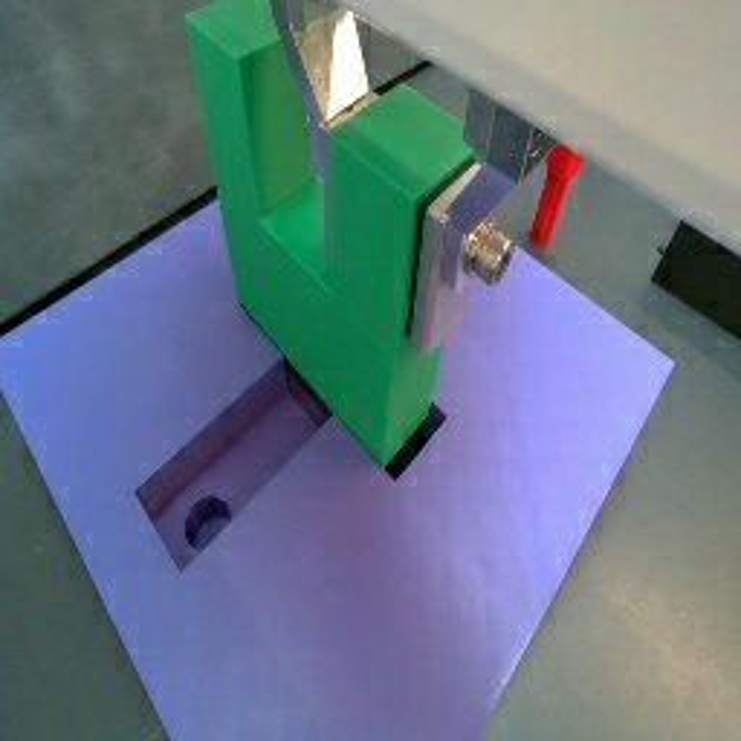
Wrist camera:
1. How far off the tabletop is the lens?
0.213 m
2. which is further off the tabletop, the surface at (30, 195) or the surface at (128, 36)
the surface at (128, 36)
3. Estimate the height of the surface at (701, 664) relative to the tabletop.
0.000 m
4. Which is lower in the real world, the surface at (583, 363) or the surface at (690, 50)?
the surface at (583, 363)
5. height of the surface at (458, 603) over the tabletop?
0.052 m
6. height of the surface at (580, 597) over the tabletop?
0.000 m
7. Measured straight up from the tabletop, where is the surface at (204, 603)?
0.052 m
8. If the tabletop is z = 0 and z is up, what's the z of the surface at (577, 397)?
0.053 m
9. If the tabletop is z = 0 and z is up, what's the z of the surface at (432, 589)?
0.052 m
